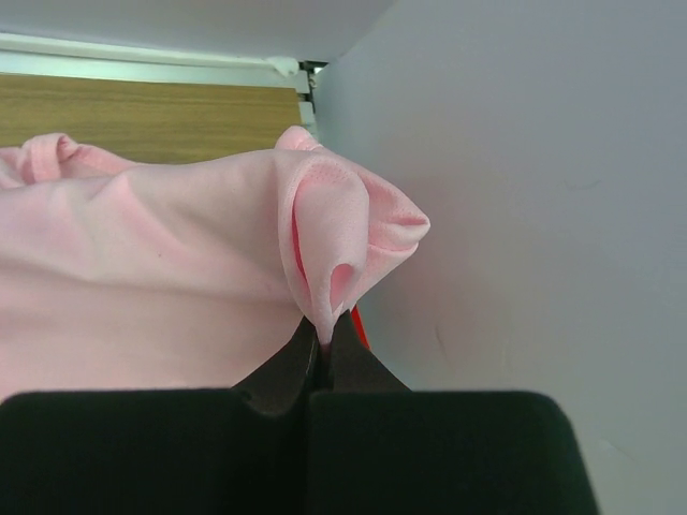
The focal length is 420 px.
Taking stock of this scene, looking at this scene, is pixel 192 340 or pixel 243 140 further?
pixel 243 140

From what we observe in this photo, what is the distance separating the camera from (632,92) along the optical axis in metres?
0.197

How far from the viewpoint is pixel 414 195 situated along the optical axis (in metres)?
0.330

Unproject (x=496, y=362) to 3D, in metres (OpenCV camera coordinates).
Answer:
(0.103, 0.071, 0.289)

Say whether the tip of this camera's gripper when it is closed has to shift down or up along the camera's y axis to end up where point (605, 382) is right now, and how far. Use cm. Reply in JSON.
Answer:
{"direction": "down", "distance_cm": 4.8}

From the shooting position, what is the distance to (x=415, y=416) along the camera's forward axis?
32 mm

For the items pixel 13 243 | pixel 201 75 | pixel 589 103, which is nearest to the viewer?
pixel 13 243

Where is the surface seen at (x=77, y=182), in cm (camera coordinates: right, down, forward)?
(-13.1, -3.7, 20.3)

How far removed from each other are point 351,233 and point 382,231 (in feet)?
0.086

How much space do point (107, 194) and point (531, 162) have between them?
0.741 ft

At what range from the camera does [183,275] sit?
199 millimetres

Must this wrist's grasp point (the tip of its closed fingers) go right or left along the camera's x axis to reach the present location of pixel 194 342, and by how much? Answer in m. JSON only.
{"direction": "left", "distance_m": 0.069}

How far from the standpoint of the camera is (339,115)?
39.4 centimetres

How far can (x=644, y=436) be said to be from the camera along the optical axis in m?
0.217

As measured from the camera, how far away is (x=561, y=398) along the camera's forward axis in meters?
0.253

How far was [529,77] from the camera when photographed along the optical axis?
0.780ft

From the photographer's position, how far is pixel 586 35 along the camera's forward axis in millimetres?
209

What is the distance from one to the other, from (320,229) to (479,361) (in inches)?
8.56

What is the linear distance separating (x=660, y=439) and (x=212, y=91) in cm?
36.7

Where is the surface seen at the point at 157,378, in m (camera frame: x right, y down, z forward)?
(-0.093, 0.058, 0.205)

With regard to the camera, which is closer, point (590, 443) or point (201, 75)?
point (590, 443)

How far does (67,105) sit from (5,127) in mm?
37

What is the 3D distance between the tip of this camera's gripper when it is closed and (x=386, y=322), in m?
0.239

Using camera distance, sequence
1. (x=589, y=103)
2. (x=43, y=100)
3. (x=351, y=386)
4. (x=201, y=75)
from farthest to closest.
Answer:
(x=201, y=75), (x=43, y=100), (x=589, y=103), (x=351, y=386)

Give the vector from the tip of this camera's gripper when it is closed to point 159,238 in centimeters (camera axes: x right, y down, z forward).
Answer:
(-8.1, -2.9, 4.6)

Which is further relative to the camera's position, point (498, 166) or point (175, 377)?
point (498, 166)

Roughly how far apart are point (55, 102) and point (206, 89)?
0.338ft
